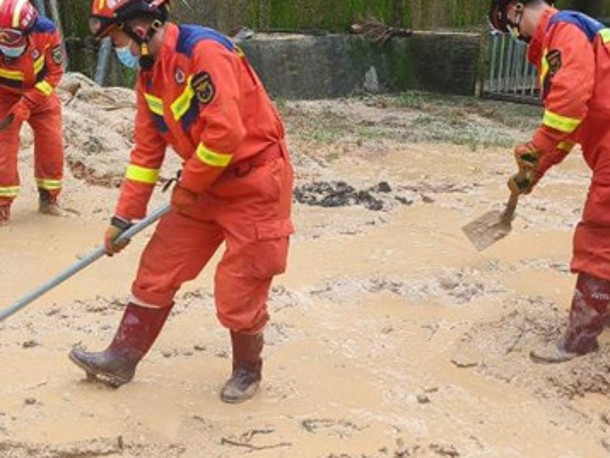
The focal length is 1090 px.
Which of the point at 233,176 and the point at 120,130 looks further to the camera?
the point at 120,130

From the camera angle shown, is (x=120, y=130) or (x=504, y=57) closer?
(x=120, y=130)

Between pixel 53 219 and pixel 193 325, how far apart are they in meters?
1.96

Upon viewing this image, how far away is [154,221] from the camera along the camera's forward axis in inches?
154

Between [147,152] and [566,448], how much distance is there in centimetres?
175

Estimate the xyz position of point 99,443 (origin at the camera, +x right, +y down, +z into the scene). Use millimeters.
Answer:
(-659, 691, 3492)

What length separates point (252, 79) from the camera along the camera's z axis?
12.9 ft

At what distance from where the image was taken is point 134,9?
3.72 m

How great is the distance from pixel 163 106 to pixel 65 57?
625 centimetres

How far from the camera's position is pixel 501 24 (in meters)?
4.76

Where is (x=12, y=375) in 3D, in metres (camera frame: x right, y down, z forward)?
(-1.07, 0.54, 3.93)

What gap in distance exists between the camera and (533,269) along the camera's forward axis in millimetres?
5808

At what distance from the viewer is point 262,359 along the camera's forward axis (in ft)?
13.5

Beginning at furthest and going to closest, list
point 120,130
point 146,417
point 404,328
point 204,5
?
1. point 204,5
2. point 120,130
3. point 404,328
4. point 146,417

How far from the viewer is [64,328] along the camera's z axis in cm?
454

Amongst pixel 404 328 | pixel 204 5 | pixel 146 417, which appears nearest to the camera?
pixel 146 417

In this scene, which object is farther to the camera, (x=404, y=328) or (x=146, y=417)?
(x=404, y=328)

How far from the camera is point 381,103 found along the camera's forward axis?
35.9 feet

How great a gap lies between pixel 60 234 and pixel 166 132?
2.35 meters

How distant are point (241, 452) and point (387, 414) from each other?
63cm

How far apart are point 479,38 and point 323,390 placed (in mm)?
7855

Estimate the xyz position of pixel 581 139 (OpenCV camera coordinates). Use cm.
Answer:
(112, -37, 470)

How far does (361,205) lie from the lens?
6848mm
